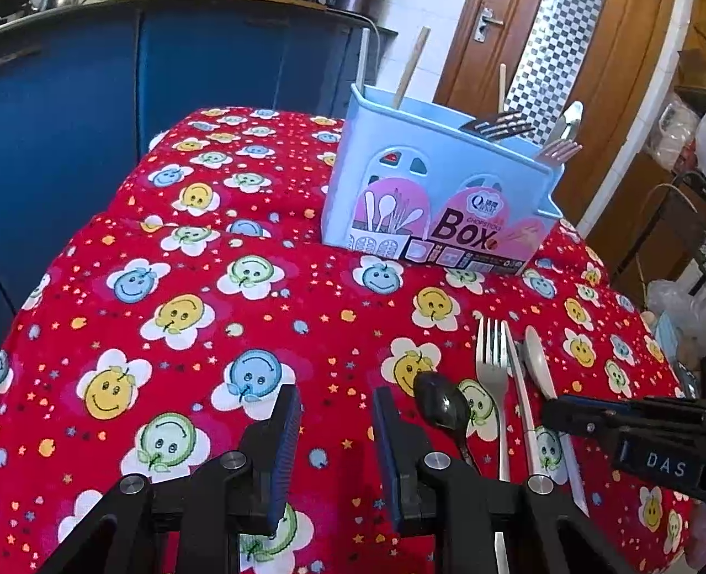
Operator: Which sits further from the lens, the point at (156, 274) or the box at (434, 204)?
Robot: The box at (434, 204)
Operator: Measure the straight-line distance from the box at (434, 204) to the point at (398, 335). I need it in cm.
Robot: 9.2 centimeters
Operator: How far back from the lens is the black spoon at (440, 406)? I need it in cm.
Robot: 16.7 centimeters
Operator: Tell me the distance from the viewpoint to the point at (308, 167). I need it in cm.
Robot: 33.4 centimeters
Operator: what is distance between the point at (244, 551) and the black spoon at (440, 406)
I need it in cm.
Robot: 11.8 centimeters
